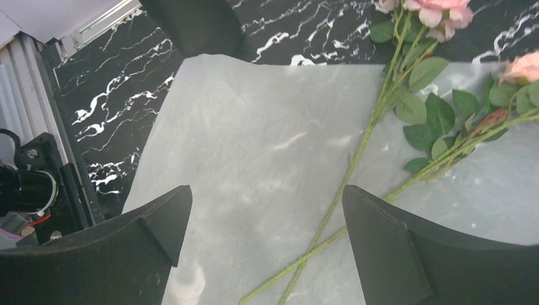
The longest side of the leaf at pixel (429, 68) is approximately 47 millimeters.
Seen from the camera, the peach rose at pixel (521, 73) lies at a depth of 281 millimeters.
